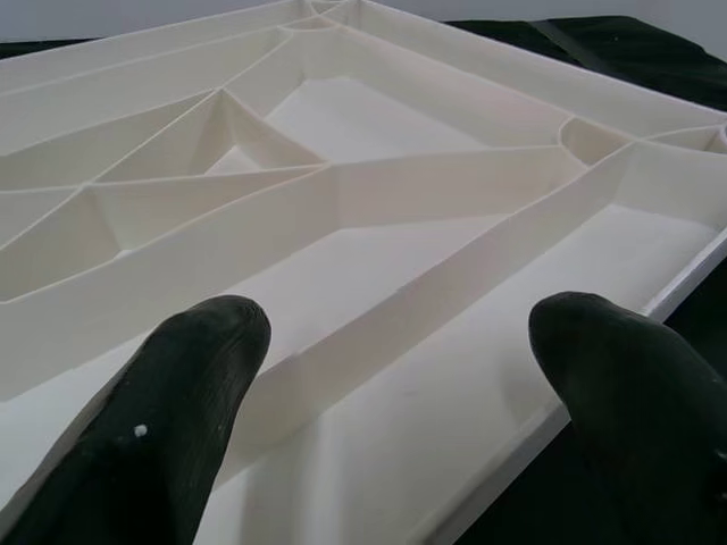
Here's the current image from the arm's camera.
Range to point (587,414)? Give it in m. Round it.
0.08 m
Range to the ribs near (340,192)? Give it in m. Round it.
0.19 m
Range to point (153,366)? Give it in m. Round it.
0.06 m
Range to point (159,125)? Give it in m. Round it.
0.22 m
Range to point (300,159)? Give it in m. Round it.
0.21 m
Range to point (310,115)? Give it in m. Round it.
0.28 m
